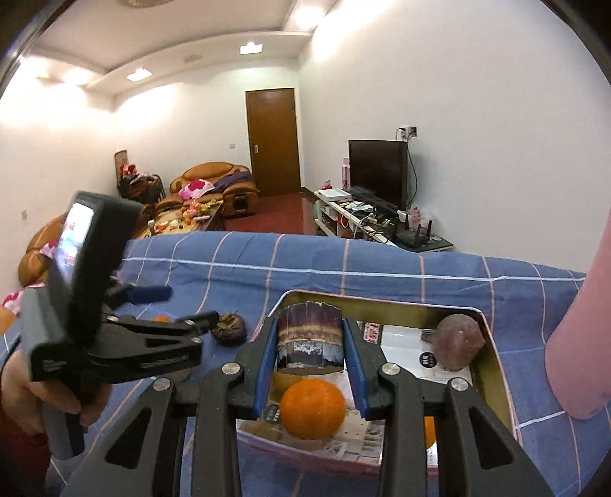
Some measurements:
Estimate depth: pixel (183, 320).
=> 0.166 m
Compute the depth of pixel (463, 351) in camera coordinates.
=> 0.156 m
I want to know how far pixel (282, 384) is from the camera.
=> 0.172 m
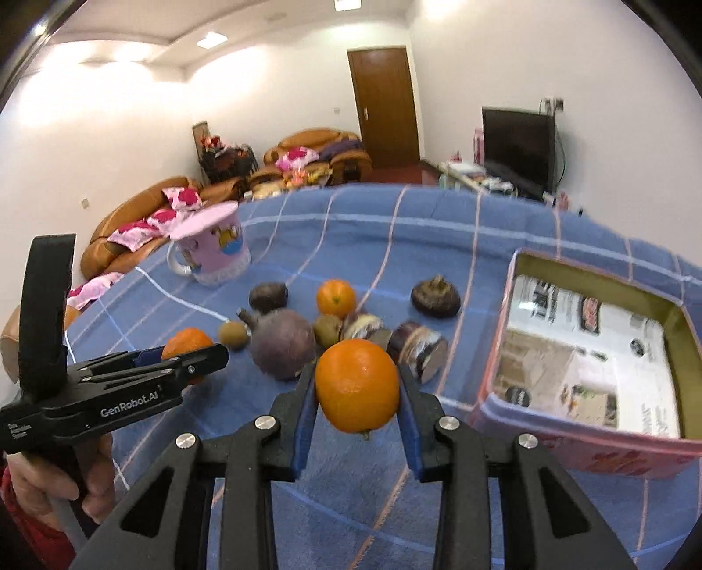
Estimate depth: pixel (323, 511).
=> 0.114 m
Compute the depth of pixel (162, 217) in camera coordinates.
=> 1.974 m
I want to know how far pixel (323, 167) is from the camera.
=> 2.790 m
